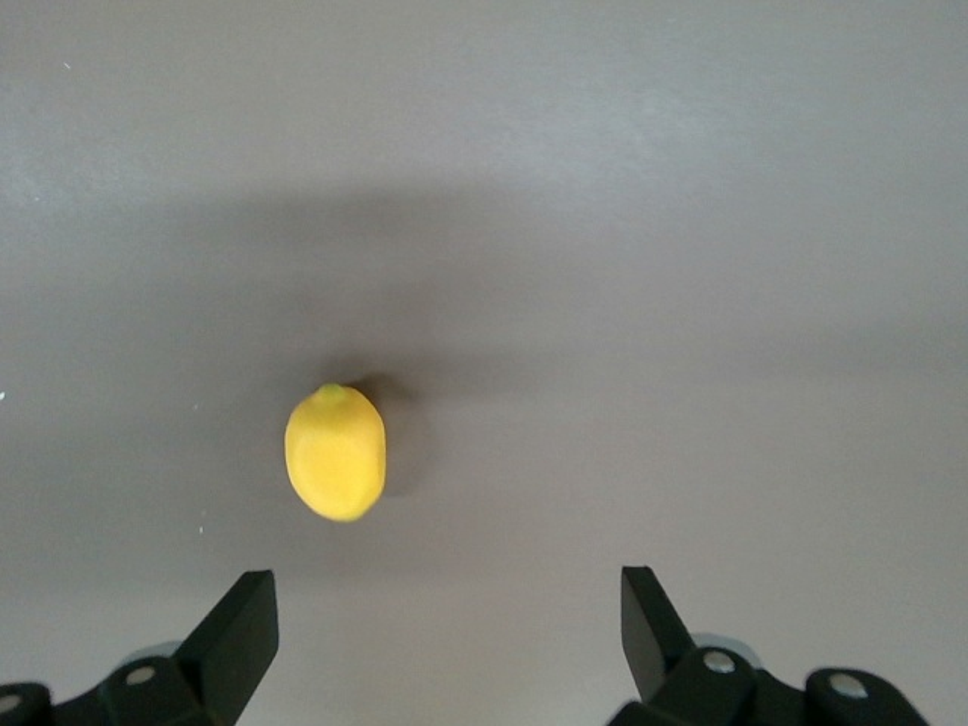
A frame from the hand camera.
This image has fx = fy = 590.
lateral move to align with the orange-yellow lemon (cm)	7.7 left
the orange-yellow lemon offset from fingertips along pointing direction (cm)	18.5
